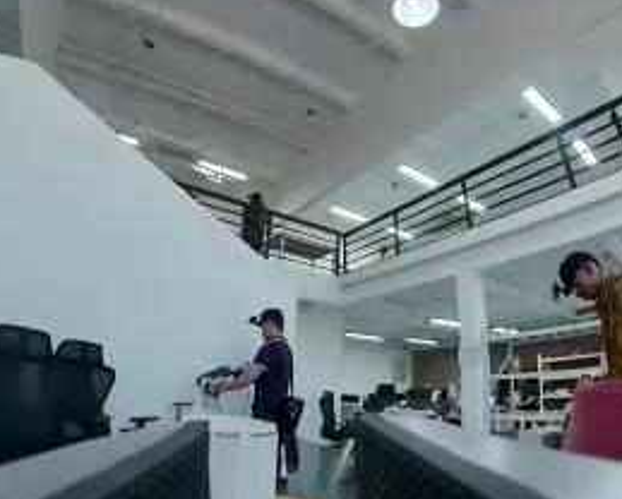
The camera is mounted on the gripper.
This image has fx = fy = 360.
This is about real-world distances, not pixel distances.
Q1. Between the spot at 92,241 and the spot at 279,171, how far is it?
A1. around 579 centimetres

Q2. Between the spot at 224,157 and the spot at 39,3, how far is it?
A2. around 454 centimetres

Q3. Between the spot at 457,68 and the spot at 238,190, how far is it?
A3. around 534 centimetres

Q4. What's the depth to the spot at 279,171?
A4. around 807 centimetres

